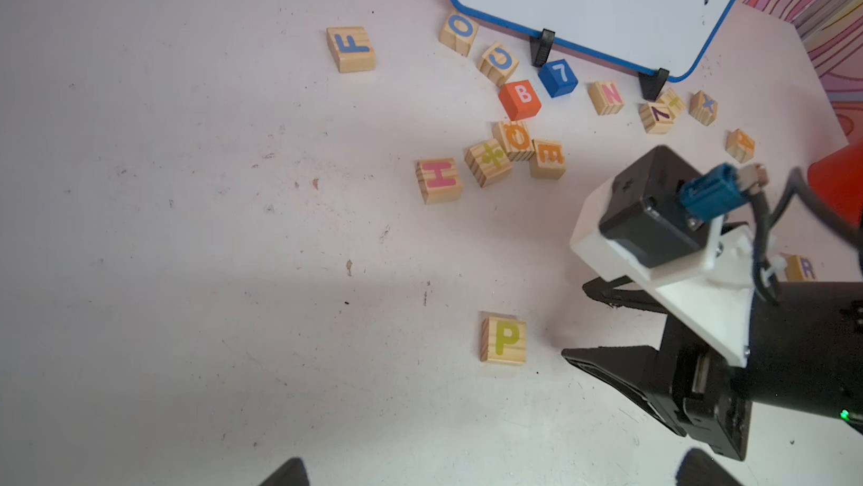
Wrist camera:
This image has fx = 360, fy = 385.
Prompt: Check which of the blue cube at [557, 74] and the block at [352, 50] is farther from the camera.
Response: The blue cube.

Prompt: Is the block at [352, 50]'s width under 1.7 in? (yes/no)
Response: Yes.

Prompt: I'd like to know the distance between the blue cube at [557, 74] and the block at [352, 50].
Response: 19.6 cm.

